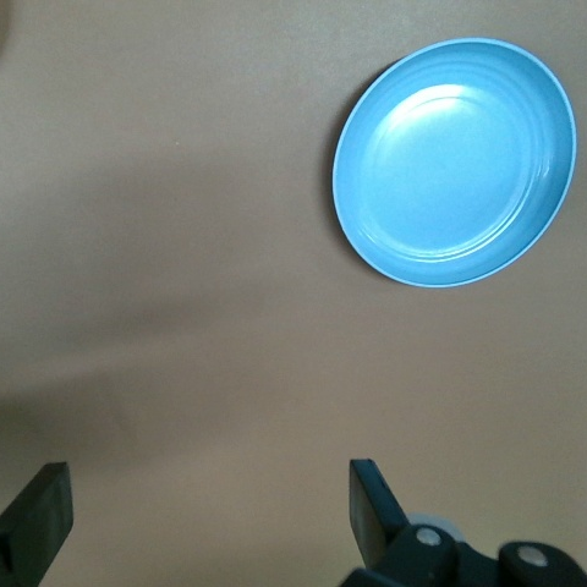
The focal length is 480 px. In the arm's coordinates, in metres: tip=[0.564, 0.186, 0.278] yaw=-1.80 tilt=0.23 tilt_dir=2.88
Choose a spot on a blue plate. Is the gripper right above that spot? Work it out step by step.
Blue plate: at (455, 158)
Going straight down, the gripper lands at: (229, 255)
Gap right in the image: about 0.193 m
Gap up in the image: about 0.083 m
Image right, in the arm's axes = (cos(yaw), sin(yaw)) = (cos(-1.80), sin(-1.80)) = (-0.227, -0.974)
Image up, in the arm's axes = (-sin(yaw), cos(yaw)) = (0.974, -0.227)
Move = gap right * image right + gap up * image up = 0.193 * (-0.227, -0.974) + 0.083 * (0.974, -0.227) = (0.037, -0.207) m
New position = tip + move = (0.564, 0.186) + (0.037, -0.207) = (0.601, -0.021) m
Distance to move = sqrt(0.037^2 + (-0.207)^2) = 0.210 m
Lined up (within 0.02 m)? 0.210 >= 0.02, so no
